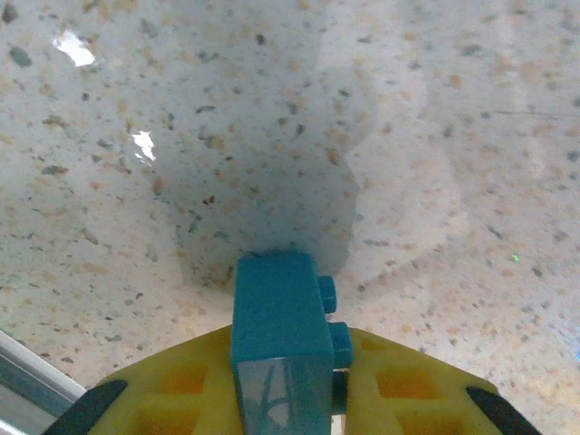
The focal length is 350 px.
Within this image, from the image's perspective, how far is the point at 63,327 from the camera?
100 millimetres

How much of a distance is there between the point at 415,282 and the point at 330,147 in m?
0.051

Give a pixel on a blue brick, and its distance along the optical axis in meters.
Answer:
(282,331), 0.073 meters

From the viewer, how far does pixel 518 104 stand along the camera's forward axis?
83 millimetres

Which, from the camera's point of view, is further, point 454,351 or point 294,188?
point 454,351

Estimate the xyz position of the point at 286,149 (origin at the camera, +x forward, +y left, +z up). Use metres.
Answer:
(0.082, 0.001, 0.016)

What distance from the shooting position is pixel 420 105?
0.263 feet

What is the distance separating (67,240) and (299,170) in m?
0.060

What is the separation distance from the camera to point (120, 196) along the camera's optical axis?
8.3cm

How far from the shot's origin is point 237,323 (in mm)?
75

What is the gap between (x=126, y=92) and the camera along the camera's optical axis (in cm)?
7.3

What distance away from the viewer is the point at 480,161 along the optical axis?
89 mm

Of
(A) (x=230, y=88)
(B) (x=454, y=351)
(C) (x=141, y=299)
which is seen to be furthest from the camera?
(B) (x=454, y=351)

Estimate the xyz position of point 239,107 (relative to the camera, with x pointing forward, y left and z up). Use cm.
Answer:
(7.7, 1.1, 2.4)

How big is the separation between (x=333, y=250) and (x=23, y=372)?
10.3 centimetres

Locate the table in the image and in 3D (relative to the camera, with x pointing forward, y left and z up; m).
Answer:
(408, 136), at (0.084, -0.028, 0.019)

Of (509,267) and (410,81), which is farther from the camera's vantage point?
(509,267)

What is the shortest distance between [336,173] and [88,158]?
0.188 feet

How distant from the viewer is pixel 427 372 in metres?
0.068
